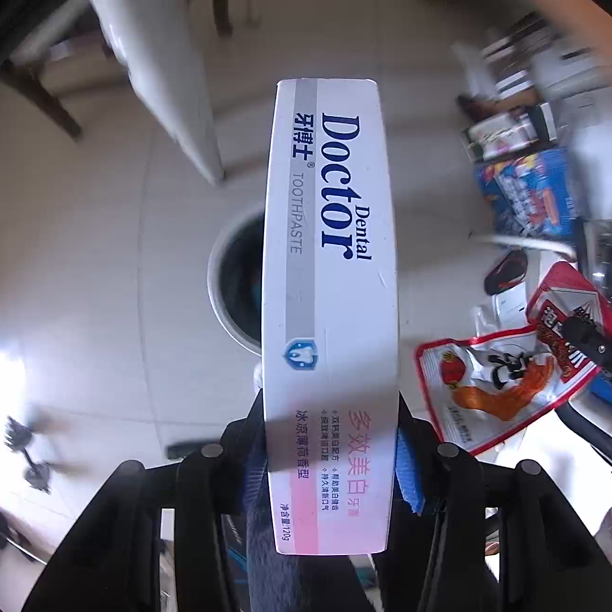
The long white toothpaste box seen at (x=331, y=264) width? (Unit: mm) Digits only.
45
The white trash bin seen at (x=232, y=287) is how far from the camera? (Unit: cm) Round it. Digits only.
46
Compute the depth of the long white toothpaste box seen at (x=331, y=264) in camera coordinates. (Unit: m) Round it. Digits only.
0.09
